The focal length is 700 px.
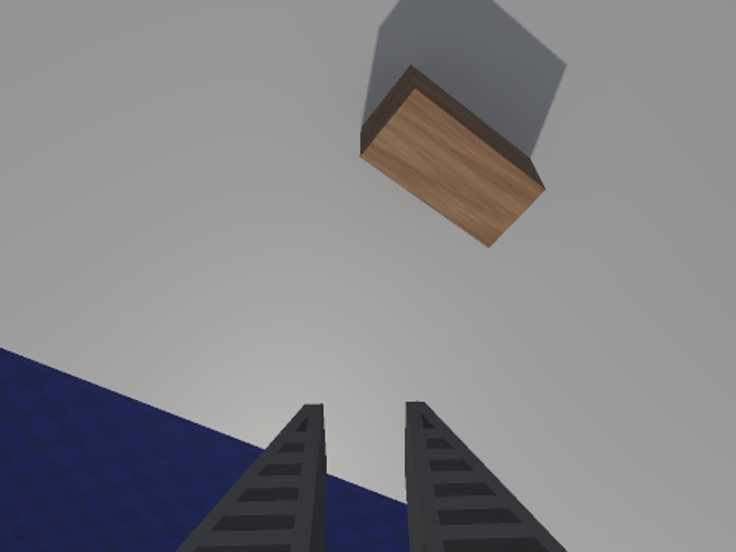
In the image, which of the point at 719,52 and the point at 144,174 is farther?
the point at 144,174

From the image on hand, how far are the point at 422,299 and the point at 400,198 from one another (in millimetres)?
42

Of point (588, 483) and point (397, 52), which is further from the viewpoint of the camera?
point (588, 483)

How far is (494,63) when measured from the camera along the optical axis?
21.3 cm

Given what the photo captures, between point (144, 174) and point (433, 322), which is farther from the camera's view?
point (433, 322)

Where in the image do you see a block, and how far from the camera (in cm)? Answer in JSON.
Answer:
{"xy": [450, 158], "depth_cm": 20.4}

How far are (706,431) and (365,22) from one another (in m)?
0.220

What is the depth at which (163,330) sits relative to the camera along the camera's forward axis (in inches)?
10.55

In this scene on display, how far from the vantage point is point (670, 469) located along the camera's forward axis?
1.011 feet

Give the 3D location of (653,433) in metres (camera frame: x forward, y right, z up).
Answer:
(0.296, 0.122, -0.067)

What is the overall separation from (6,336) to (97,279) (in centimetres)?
4.7

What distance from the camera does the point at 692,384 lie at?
0.924 feet

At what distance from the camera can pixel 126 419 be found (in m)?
1.424

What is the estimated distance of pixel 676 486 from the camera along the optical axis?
31.4cm

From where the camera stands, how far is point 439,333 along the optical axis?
0.268m

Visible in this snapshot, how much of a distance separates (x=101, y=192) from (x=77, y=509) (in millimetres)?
1546

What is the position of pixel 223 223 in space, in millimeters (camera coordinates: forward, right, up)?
(243, -50, 18)

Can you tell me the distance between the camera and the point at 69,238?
247mm
